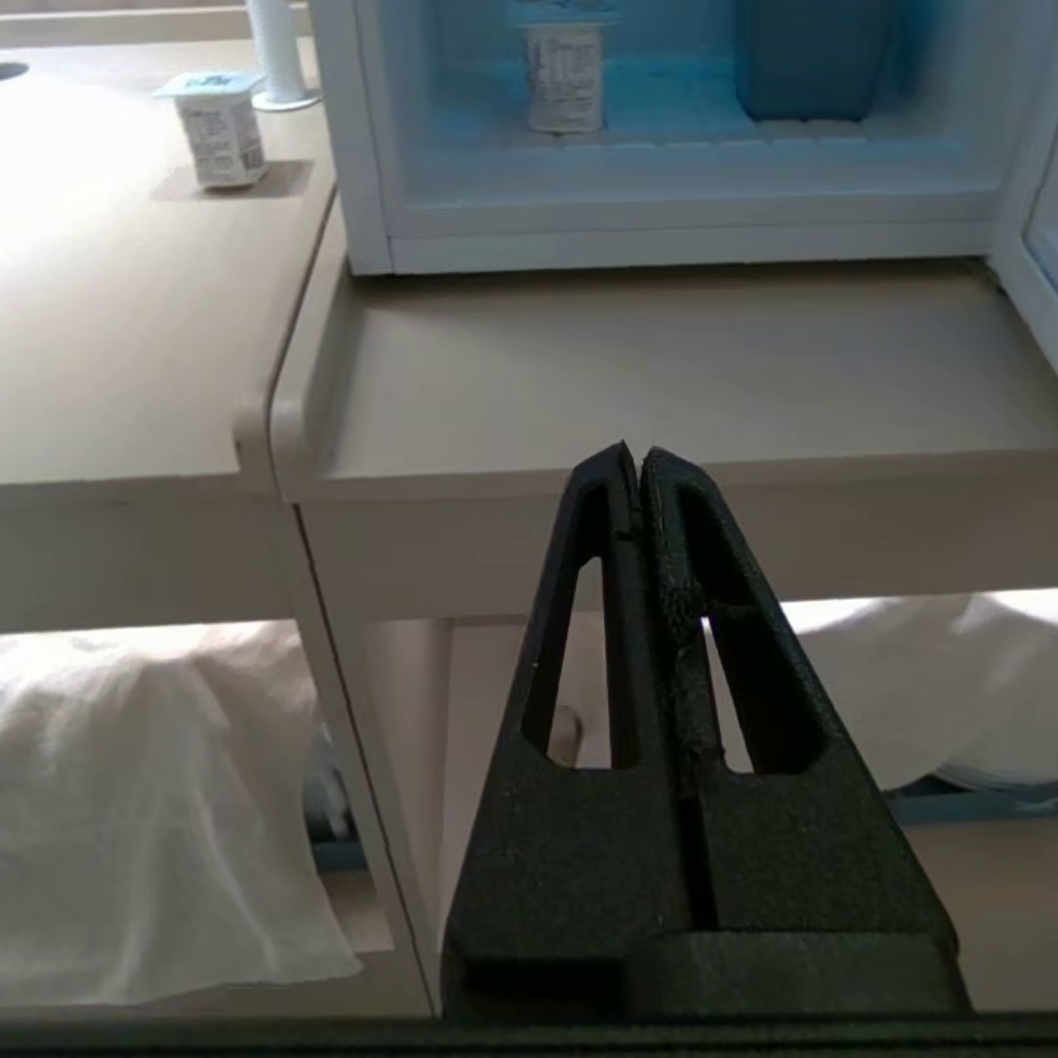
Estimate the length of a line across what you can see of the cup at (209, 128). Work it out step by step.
Physical size ~ 6.9 cm
Endpoints: (207, 73), (213, 187)
Apparent size = sqrt((213 - 207)**2 + (187 - 73)**2) = 114 px
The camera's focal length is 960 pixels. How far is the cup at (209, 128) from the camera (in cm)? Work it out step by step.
Depth = focal length * physical size / apparent size = 960 * 6.9 / 114 = 58.1 cm
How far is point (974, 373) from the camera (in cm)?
46.3
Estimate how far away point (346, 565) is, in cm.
45.7
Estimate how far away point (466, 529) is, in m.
0.44
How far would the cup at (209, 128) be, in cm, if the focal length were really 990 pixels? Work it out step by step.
Depth = focal length * physical size / apparent size = 990 * 6.9 / 114 = 59.9 cm
